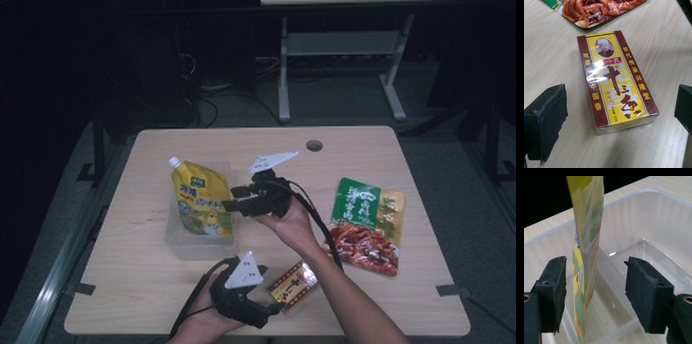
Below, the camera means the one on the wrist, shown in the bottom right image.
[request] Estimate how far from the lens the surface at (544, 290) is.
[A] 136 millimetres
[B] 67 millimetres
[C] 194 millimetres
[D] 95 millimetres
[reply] [B]
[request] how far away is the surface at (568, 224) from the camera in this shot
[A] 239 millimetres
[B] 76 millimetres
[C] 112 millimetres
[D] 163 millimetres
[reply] [A]
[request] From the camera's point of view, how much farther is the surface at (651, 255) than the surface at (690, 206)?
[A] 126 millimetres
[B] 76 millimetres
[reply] [B]
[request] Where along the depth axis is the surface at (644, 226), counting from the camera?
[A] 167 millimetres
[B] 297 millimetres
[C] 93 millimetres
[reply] [B]
